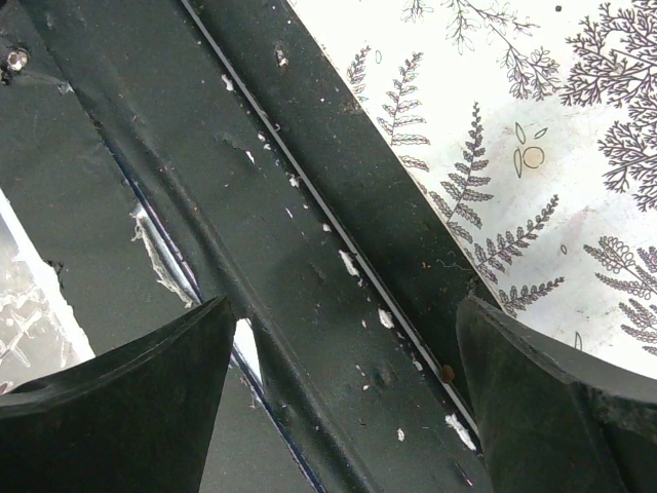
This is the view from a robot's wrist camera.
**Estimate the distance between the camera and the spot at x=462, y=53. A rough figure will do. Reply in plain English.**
The spot at x=462, y=53 is at a depth of 16 centimetres.

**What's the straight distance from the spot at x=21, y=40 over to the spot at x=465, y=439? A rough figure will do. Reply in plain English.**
The vector from the spot at x=21, y=40 to the spot at x=465, y=439 has a length of 26 centimetres.

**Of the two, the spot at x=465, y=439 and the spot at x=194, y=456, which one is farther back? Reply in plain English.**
Of the pair the spot at x=465, y=439 and the spot at x=194, y=456, the one farther out is the spot at x=465, y=439.

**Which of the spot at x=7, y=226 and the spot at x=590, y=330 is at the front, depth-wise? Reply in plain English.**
In the depth comparison of the spot at x=7, y=226 and the spot at x=590, y=330, the closer one is the spot at x=590, y=330.

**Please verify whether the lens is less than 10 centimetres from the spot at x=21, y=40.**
No

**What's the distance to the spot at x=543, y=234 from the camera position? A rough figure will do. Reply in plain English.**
Seen from the camera, the spot at x=543, y=234 lies at a depth of 15 centimetres.

